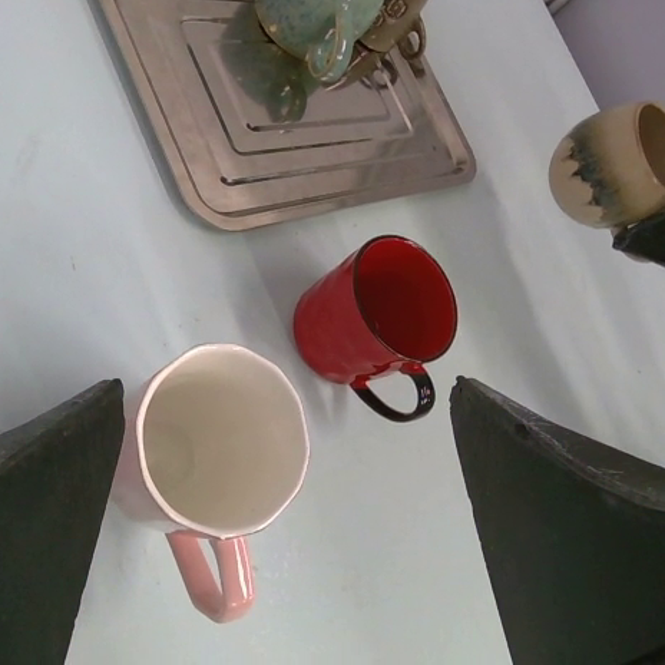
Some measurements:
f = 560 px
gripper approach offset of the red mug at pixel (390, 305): 0.200 meters
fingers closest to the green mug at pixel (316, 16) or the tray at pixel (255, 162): the tray
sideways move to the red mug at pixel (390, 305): 0.076 meters right
